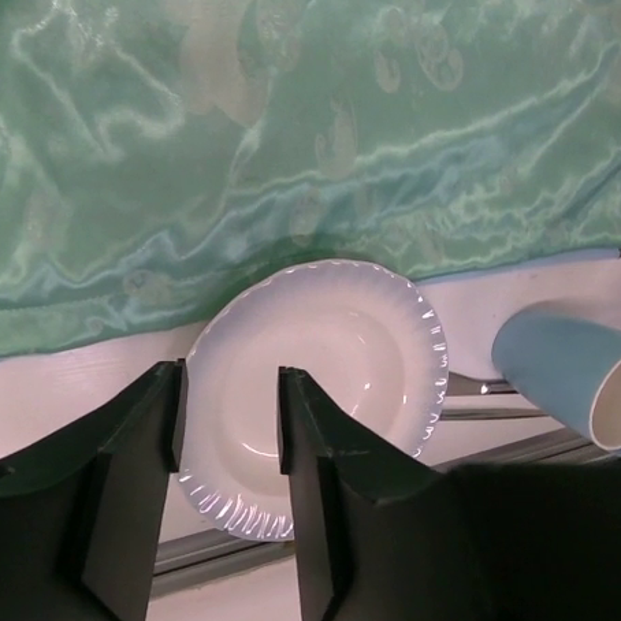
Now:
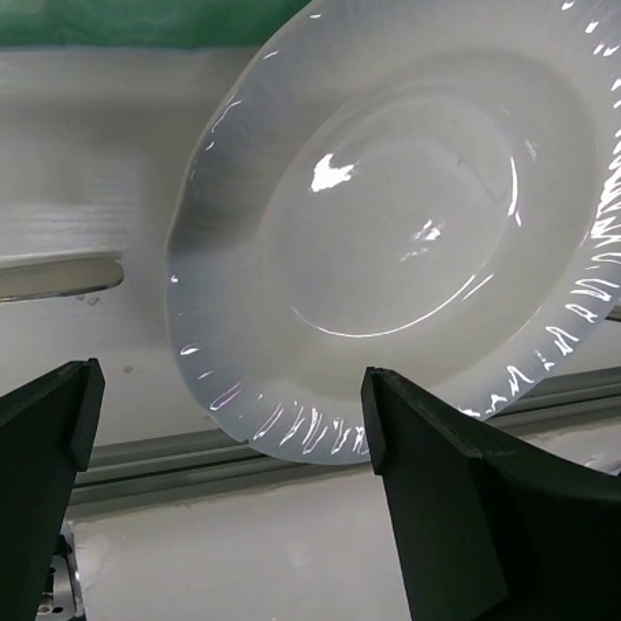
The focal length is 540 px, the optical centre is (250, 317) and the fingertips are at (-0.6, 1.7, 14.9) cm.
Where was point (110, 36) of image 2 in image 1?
[130, 331]
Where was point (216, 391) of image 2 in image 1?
[204, 500]
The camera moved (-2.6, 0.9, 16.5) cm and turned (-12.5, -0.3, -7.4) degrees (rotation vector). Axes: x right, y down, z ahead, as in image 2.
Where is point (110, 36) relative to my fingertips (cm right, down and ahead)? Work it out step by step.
Match in image 1: (130, 331)
Lens distortion: small
With the camera's turn undone = (130, 331) rotated by (12.5, 0.3, 7.4) degrees = (137, 196)
Shift in y = 196 - 36 = 160 px
Pixels from centre = 196 - 317 = -121 px
Depth = (focal length * move down - pixels from centre * move ahead) / shift = (540 * 0.9 - (-121) * 16.5) / 160 = (486 - (-1996.5)) / 160 = 2482.5 / 160 = 15.5 cm
Right of the camera = (x - centre x) * depth / focal length = (110 - 250) * 15.5 / 540 = -4.0 cm
Down from the camera = (y - centre y) * depth / focal length = (36 - 317) * 15.5 / 540 = -8.1 cm
Offset = (right, down, depth) - fingertips = (-4.0, -8.1, 15.5) - (-0.6, 1.7, 14.9) = (-3.4, -9.8, 0.6) cm
Is that point where the fingertips would close? no
